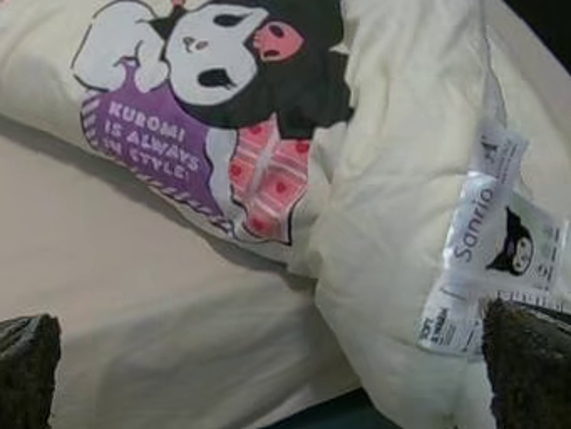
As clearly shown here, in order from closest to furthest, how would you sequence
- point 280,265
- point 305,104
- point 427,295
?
point 427,295 → point 305,104 → point 280,265

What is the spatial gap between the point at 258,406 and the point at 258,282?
13.5 centimetres

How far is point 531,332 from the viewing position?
0.317 feet

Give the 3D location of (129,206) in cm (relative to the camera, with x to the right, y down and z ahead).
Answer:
(-12.0, -0.5, 52.2)

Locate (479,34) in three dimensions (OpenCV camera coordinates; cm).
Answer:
(11.4, -10.6, 43.6)

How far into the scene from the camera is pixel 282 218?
0.432m

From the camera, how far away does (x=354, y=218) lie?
0.393m

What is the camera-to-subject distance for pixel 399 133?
0.395m

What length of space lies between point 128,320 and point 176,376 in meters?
0.065

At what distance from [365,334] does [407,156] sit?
0.103m

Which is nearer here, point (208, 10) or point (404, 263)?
point (404, 263)

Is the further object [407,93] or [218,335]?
[218,335]

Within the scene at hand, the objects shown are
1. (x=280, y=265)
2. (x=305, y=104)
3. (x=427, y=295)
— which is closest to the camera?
(x=427, y=295)

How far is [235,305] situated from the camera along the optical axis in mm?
491

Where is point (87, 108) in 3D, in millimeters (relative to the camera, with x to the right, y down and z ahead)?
(-138, -74, 474)

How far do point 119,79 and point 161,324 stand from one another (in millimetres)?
171

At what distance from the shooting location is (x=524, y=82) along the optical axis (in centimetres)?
55.0

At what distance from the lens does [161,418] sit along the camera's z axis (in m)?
0.533

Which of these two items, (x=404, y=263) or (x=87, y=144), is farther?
(x=87, y=144)

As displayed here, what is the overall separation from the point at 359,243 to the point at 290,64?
13.2 cm

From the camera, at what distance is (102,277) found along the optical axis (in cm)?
48.6

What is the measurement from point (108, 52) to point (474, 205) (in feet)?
0.869

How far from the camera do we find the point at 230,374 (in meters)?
0.526
